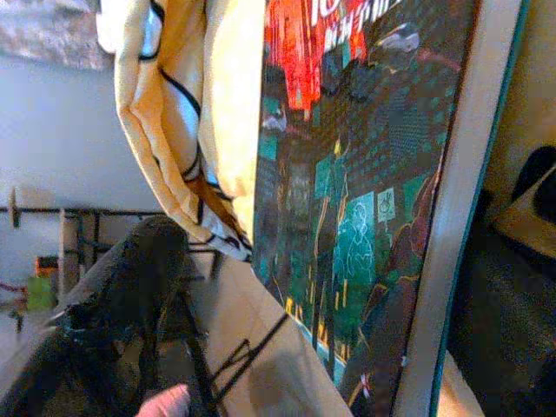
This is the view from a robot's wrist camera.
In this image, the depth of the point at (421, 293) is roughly 74 millimetres.
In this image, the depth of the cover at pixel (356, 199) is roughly 104 millimetres.
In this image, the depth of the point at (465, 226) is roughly 71 millimetres.
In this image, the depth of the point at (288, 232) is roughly 163 millimetres.
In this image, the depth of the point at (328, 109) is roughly 125 millimetres.
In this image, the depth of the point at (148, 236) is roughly 86 millimetres.
